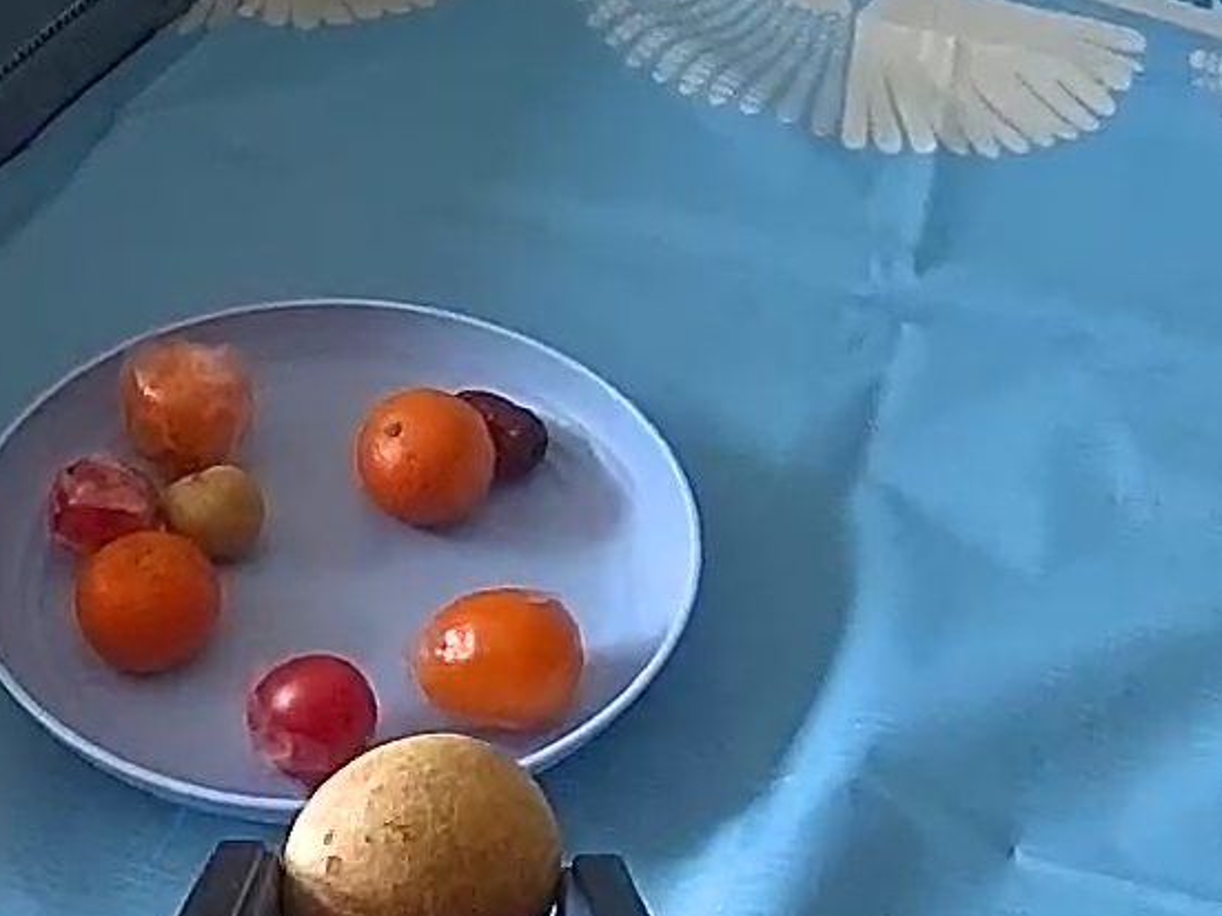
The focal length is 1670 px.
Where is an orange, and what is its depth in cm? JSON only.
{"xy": [431, 462], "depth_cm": 46.0}
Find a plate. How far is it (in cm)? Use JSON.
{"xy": [604, 522], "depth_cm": 46.3}
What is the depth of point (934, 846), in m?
0.385
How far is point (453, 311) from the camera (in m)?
0.553
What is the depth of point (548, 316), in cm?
55.5
